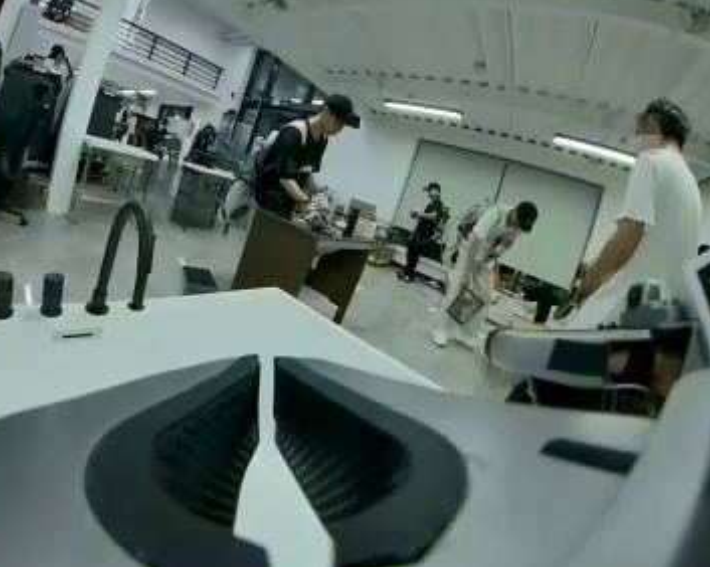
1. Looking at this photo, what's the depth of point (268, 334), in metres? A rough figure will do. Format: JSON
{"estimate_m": 0.9}
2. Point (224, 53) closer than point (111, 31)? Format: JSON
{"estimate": false}
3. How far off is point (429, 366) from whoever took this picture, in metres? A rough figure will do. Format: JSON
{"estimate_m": 2.6}
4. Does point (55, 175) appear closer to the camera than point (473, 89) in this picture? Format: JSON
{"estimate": true}
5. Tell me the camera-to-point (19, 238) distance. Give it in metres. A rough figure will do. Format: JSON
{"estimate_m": 1.3}
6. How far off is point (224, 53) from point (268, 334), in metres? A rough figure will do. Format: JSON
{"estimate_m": 6.0}
